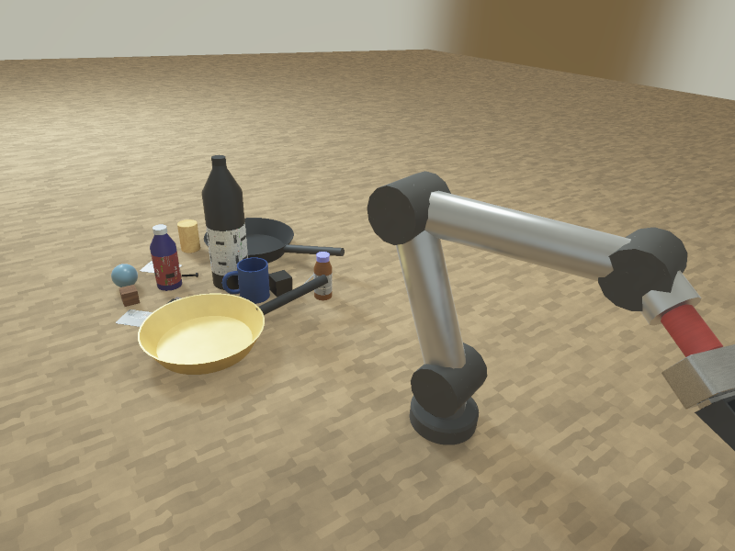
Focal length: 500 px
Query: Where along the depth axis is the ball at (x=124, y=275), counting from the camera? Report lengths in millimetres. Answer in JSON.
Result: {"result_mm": 1148}
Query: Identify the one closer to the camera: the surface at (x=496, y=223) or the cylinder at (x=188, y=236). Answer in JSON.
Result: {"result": "surface at (x=496, y=223)"}
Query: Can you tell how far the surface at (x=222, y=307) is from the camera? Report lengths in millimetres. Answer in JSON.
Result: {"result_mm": 1091}
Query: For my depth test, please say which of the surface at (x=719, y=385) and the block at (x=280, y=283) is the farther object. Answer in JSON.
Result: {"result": "block at (x=280, y=283)"}
